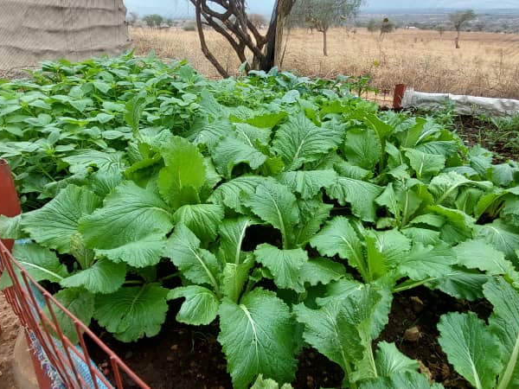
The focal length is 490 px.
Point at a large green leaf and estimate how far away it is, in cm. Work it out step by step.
Position in the image: (343, 331)
Opposite edges: (331, 300), (362, 379)
Apparent span = sqrt((362 - 331)**2 + (379 - 300)**2) = 85 px
Real span ~ 14.5 cm
Distance = focal length * real span / apparent span = 490 * 14.5 / 85 = 83.6 cm
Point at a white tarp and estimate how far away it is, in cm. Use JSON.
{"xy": [512, 106], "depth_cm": 278.4}
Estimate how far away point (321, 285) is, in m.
1.00
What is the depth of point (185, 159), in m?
1.07
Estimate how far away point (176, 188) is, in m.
1.08
